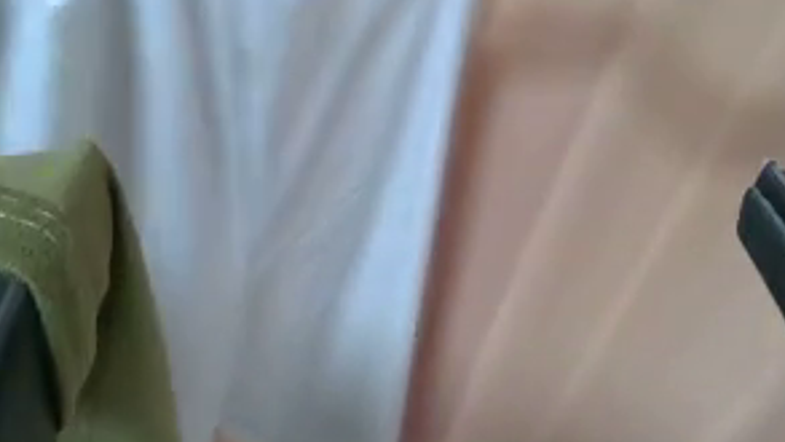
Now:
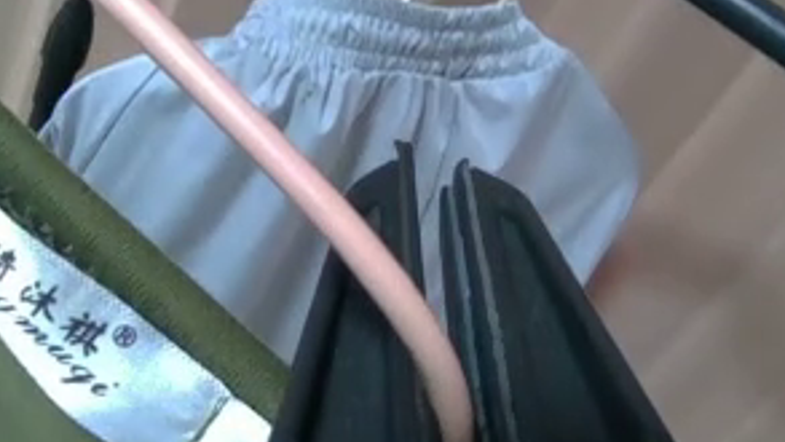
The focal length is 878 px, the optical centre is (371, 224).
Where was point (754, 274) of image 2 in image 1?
[641, 25]
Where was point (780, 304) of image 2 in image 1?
[679, 48]
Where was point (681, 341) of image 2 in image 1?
[588, 126]
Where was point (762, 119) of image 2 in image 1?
out of view
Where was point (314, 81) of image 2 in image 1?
out of view
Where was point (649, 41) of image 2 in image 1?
out of view
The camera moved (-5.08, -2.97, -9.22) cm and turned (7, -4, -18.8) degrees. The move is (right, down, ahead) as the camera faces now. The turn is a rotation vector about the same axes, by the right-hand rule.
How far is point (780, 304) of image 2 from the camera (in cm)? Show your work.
Match in image 1: (679, 48)
Lens distortion: small
With the camera's turn undone = (679, 48) rotated by (-7, 4, 18.8) degrees = (769, 272)
Parallax in y = 272 - 304 = -32 px
Pixels from centre = 272 - 224 = 48 px
Depth = (focal length * move down - pixels from centre * move ahead) / parallax = (878 * (-2.97) - 48 * (-9.22)) / (-32) = (-2607.66 - (-442.56)) / (-32) = -2165.1 / (-32) = 67.7 cm
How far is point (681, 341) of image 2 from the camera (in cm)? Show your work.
Match in image 1: (588, 126)
Lens distortion: small
With the camera's turn undone = (588, 126) rotated by (-7, 4, 18.8) degrees = (656, 318)
Parallax in x = 656 - 681 = -25 px
Pixels from centre = 656 - 371 = 285 px
Depth = (focal length * move right - pixels from centre * move ahead) / parallax = (878 * (-5.08) - 285 * (-9.22)) / (-25) = (-4460.24 - (-2627.7)) / (-25) = -1832.54 / (-25) = 73.3 cm
